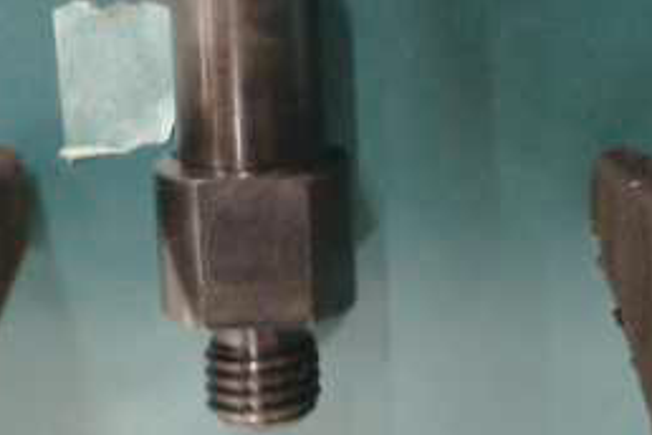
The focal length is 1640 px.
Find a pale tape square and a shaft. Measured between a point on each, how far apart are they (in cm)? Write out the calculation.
Pale tape square: pixel (114, 72), depth: about 16.1 cm
Shaft: pixel (243, 82), depth: about 14.7 cm
Offset across the image: about 1.3 cm
Depth offset = 16.1 - 14.7 = 1.4 cm
Straight-line distance = sqrt(offset across the image^2 + depth offset^2) = sqrt(1.3^2 + 1.4^2) = 1.9 cm
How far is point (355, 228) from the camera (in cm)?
16.8
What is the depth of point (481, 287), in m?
0.170
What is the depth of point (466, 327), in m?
0.171
